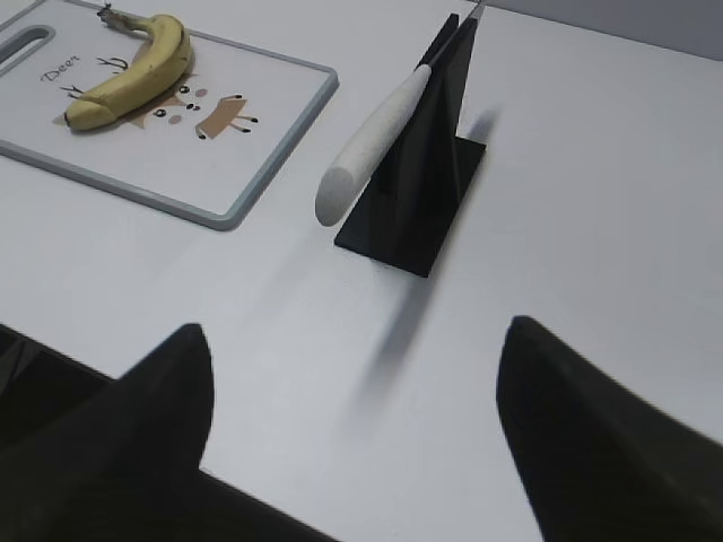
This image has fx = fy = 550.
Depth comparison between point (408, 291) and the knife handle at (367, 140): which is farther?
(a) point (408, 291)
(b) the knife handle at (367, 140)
(a)
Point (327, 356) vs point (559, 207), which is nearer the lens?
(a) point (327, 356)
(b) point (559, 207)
(a)
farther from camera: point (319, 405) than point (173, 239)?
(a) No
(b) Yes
(a)
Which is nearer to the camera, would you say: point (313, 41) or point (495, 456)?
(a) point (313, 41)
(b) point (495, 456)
(b)
